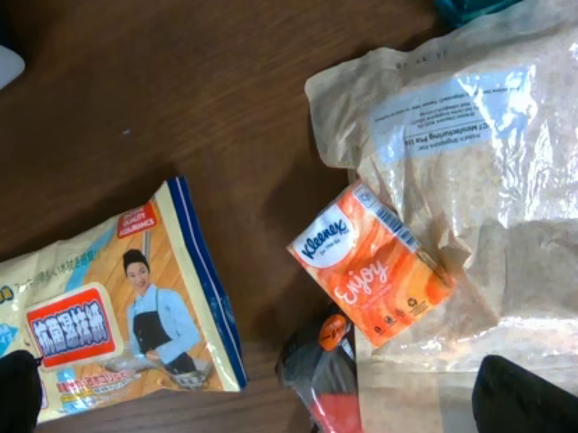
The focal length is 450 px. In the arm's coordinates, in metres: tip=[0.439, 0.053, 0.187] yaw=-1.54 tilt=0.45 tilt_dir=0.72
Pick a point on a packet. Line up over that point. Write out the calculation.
Packet: pixel (109, 302)
Spot straight below the gripper: (341, 254)
Gap right in the image ≈ -0.148 m
Gap up in the image ≈ -0.040 m
Image right, in the arm's axes = (cos(yaw), sin(yaw)) = (cos(-1.54), sin(-1.54)) = (0.031, -1.000)
Image up, in the arm's axes = (-sin(yaw), cos(yaw)) = (1.000, 0.031)
Move = gap right × image right + gap up × image up = -0.148 × (0.031, -1.000) + (-0.040) × (1.000, 0.031) = (-0.045, 0.147) m
Target = tip + move = (0.439, 0.053) + (-0.045, 0.147) = (0.394, 0.200) m
Length of the move = √((-0.045)² + 0.147²) = 0.154 m
Lined up already (within 0.02 m)? 0.154 ≥ 0.02, so no
